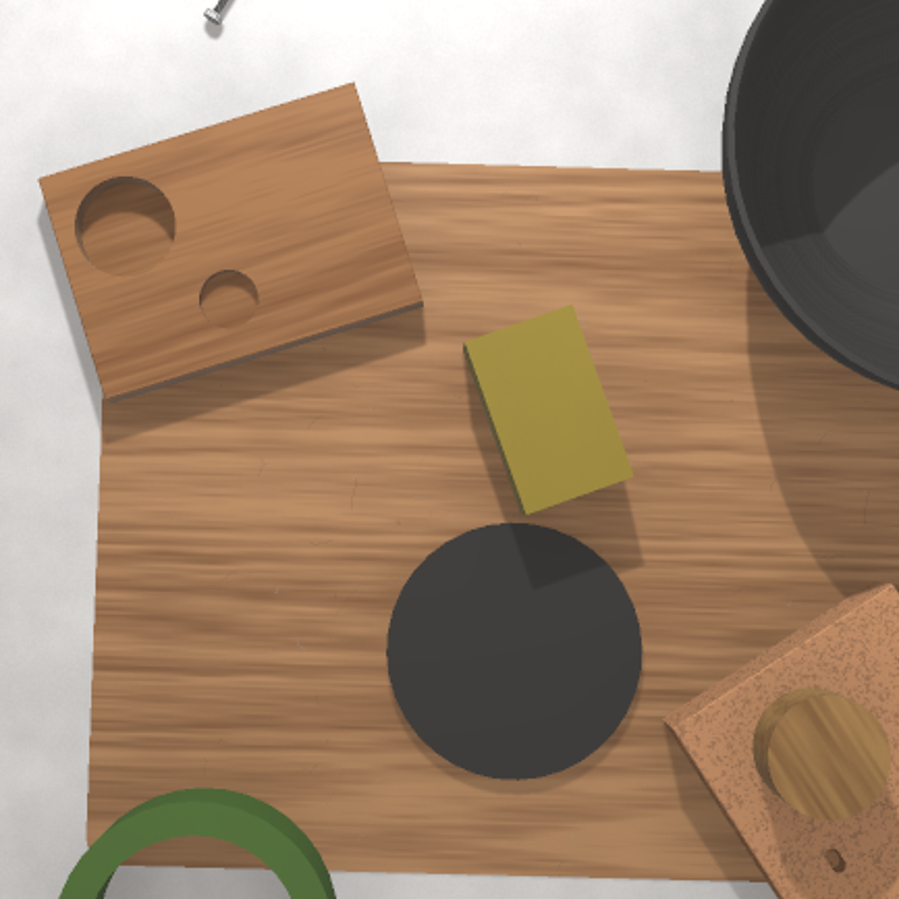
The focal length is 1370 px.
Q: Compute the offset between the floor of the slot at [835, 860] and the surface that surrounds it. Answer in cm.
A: 0.8 centimeters
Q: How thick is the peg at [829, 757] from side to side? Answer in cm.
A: 4.2 centimeters
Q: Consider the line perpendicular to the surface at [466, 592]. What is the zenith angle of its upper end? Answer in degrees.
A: 0°
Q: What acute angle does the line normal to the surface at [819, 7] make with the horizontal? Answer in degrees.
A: 36°
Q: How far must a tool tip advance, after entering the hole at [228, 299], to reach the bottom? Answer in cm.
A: 0.5 centimeters
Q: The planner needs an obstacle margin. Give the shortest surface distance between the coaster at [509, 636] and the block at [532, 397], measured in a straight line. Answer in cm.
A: 0.3 centimeters
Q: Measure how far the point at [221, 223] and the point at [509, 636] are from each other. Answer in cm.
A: 18.5 centimeters
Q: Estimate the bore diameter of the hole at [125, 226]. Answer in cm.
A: 3.7 centimeters
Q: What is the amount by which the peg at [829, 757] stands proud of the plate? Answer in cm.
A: 2.1 centimeters
